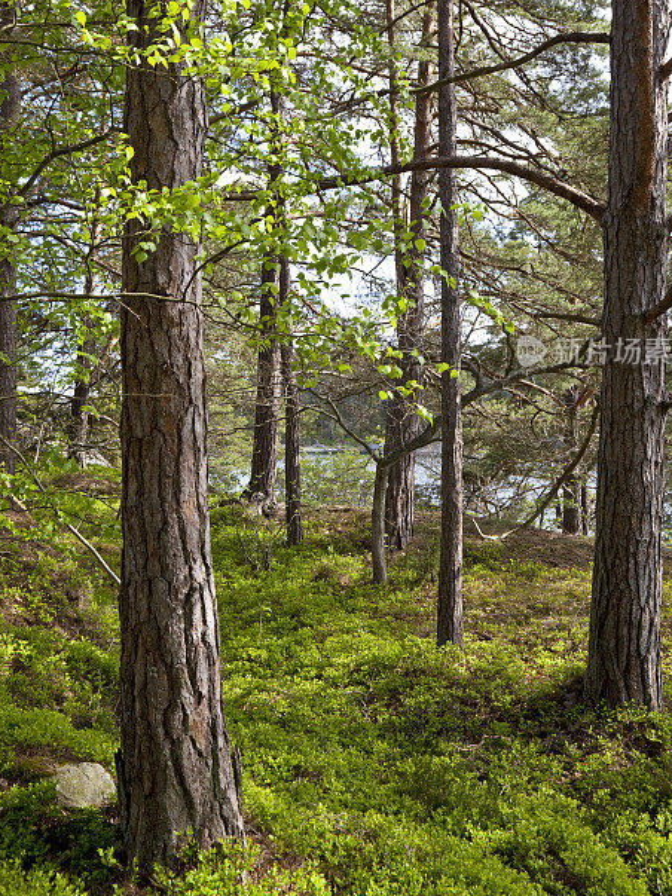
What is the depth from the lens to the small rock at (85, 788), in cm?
452.0
